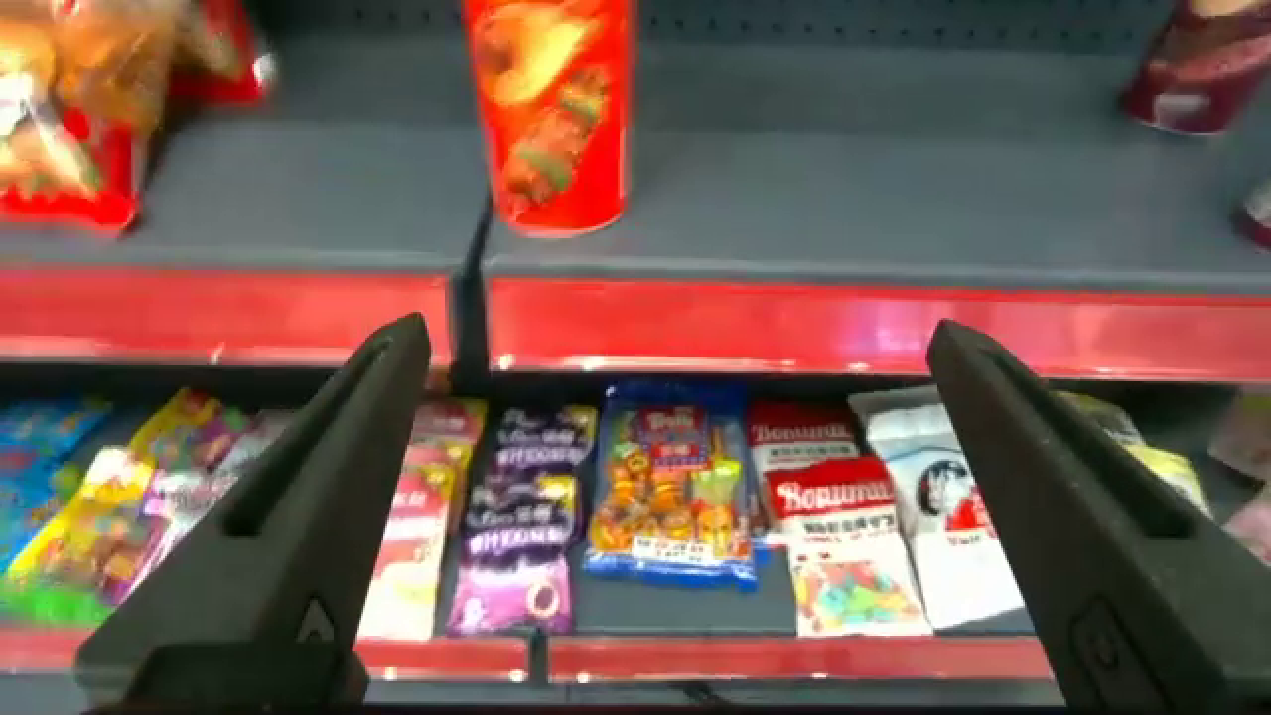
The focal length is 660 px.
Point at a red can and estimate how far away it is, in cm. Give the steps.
Location: (551, 110)
Edge pixels: (483, 117), (626, 117)
Apparent span = 626 − 483 = 143 px
Real span ≈ 6.1 cm
Depth = focal length × real span ÷ apparent span = 660 × 6.1 ÷ 143 = 28.2 cm
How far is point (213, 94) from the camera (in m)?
0.397
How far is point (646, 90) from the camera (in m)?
0.425
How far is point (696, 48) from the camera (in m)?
0.485
